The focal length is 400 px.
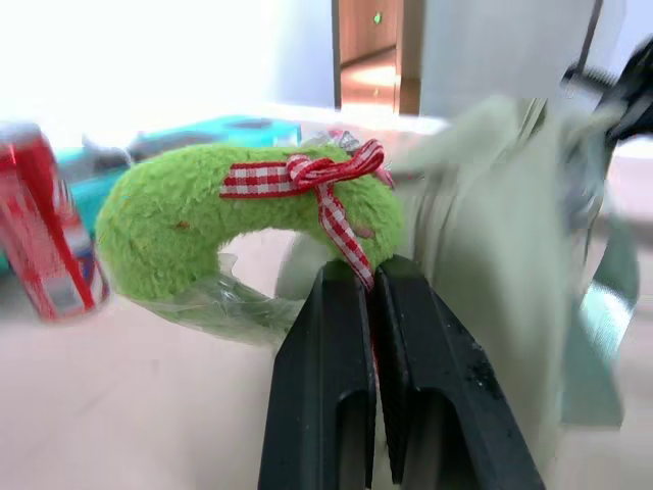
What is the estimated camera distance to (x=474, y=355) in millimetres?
64

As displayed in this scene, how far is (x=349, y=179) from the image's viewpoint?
0.083m

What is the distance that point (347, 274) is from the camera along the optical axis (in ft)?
0.257

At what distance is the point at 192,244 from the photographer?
87 mm

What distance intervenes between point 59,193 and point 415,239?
0.266 meters

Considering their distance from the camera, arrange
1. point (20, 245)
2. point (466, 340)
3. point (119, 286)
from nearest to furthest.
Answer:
point (466, 340) → point (119, 286) → point (20, 245)

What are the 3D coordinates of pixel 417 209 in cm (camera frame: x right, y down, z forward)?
(2.5, -1.0, 11.2)

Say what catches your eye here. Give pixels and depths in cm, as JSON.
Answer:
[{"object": "green plush keychain", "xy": [235, 219], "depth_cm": 8.7}]

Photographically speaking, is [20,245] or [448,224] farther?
[20,245]

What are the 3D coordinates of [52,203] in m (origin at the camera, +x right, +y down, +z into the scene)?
(-0.183, -0.028, 0.267)

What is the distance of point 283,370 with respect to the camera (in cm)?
6.3

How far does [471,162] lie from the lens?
0.124 m

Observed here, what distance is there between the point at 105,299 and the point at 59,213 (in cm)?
8.0

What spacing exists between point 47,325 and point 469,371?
0.339 meters

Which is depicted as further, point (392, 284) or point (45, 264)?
point (45, 264)

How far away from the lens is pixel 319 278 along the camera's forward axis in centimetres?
7.7

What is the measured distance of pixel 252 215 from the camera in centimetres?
8.7
